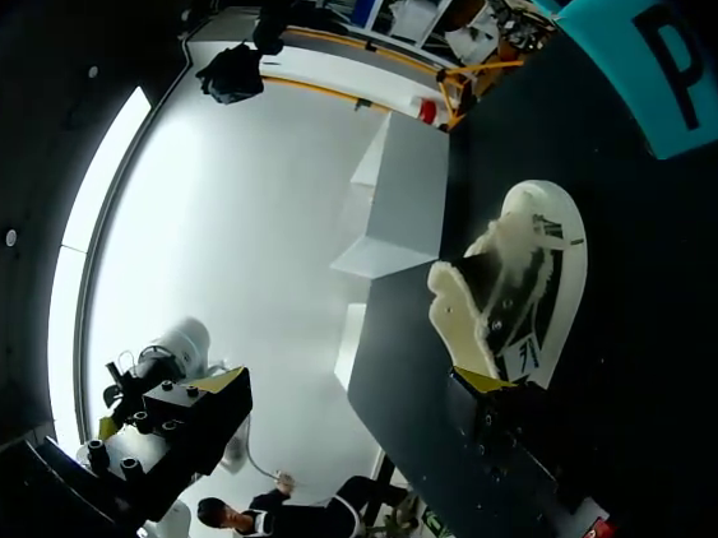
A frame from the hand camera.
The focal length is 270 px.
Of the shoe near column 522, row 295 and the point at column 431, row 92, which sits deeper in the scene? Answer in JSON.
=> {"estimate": "point at column 431, row 92"}
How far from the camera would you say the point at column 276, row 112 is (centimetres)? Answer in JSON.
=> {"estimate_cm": 169.5}
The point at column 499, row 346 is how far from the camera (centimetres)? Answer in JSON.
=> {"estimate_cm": 17.7}
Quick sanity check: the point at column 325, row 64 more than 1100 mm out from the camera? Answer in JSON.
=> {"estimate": true}
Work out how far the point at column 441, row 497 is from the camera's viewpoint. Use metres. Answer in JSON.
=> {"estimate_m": 0.242}
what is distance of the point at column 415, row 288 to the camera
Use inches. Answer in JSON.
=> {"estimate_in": 20.7}
